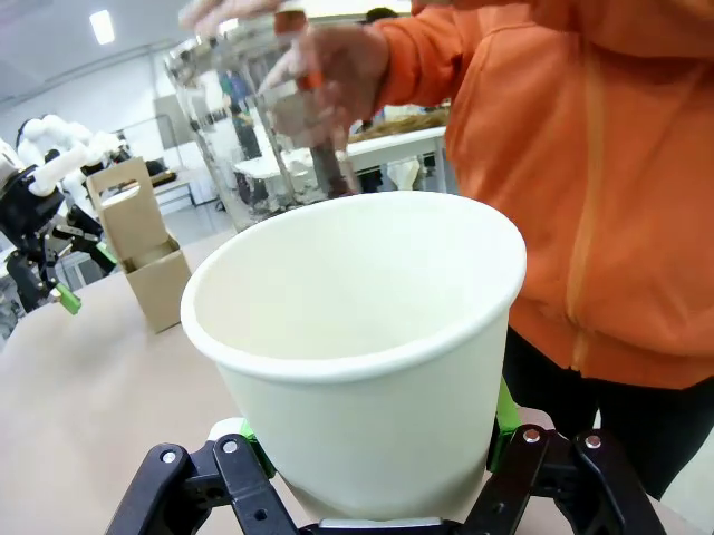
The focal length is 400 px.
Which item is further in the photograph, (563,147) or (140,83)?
(140,83)

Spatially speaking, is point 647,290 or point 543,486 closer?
point 543,486

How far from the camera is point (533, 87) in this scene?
0.26 m

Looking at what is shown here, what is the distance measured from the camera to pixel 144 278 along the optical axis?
47.3 centimetres

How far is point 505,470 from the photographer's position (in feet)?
0.28

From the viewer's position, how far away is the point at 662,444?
316 millimetres

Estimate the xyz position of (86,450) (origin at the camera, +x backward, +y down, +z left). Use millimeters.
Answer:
(-305, 170, 262)

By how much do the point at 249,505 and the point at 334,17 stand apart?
7.18 m

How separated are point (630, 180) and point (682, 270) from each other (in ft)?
0.23

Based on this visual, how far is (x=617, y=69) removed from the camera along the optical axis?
0.20 meters

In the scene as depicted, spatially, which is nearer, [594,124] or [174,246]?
[594,124]

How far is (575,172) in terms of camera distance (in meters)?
0.26

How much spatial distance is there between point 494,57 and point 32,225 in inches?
19.71

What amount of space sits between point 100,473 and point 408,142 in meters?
1.71

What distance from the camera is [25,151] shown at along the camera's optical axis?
55.60 inches

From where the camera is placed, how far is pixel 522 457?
0.09 meters

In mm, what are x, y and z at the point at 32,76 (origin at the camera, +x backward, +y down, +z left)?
(-3645, -2645, 4310)
